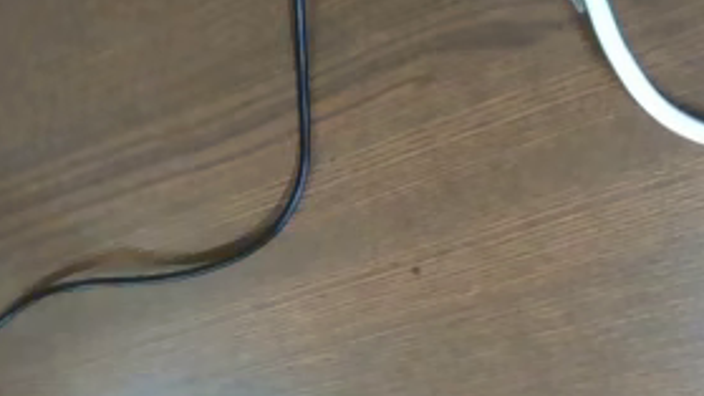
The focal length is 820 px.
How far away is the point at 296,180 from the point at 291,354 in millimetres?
87

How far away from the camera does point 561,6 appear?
0.33 meters

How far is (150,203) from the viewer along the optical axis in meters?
0.40

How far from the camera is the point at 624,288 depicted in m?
0.35

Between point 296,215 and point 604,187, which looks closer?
point 604,187

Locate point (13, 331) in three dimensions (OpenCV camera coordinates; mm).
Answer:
(-182, 72, 441)

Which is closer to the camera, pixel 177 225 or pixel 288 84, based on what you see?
pixel 288 84

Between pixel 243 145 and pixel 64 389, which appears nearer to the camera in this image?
pixel 243 145

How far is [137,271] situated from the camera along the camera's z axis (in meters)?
0.41

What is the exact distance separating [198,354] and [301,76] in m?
0.15

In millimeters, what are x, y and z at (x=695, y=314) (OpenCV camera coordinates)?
(143, 48, 343)

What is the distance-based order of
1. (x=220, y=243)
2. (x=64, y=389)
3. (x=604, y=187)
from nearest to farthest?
1. (x=604, y=187)
2. (x=220, y=243)
3. (x=64, y=389)

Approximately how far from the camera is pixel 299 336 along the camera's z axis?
1.294 feet

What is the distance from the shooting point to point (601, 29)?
31.3cm

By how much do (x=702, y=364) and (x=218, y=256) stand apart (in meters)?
0.22

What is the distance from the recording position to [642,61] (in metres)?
0.33

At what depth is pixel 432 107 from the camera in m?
0.35

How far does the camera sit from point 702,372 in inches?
13.69

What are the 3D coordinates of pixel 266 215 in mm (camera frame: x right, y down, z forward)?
(-40, 8, 385)

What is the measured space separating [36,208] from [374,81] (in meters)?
0.19

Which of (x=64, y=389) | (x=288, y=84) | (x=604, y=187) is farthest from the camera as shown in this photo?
(x=64, y=389)

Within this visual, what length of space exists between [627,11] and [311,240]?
0.17m

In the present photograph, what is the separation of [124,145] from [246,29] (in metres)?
0.09
